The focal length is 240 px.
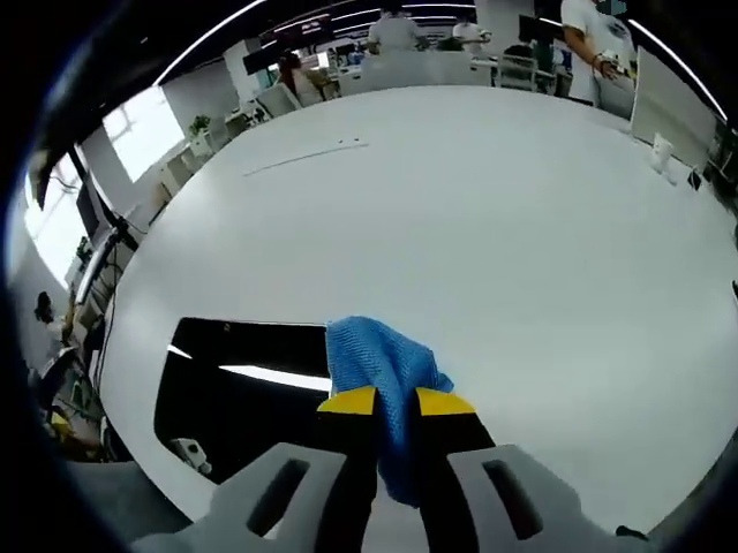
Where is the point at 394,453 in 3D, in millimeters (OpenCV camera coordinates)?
(5, 72, 83)

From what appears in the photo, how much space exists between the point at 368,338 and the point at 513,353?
0.104 m

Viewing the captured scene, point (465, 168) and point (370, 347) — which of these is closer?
point (370, 347)

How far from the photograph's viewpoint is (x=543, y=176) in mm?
251

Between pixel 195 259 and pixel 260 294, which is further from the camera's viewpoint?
pixel 195 259

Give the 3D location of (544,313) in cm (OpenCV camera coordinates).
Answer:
(12.5, 2.5, 15.5)

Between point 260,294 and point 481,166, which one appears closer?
point 260,294

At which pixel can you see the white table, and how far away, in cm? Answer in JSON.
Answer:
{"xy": [484, 207], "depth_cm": 23.0}

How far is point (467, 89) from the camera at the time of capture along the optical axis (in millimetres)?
630

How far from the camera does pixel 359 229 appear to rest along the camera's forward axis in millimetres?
240

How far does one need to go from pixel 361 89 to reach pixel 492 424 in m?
2.528

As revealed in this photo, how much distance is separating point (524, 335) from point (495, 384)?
0.042 metres

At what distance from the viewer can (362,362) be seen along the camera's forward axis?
0.110m

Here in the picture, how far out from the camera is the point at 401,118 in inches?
17.57

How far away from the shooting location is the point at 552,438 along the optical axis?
0.338 ft

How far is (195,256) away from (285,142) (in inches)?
14.68

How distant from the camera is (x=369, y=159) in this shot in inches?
13.09

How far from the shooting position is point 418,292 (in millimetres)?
186
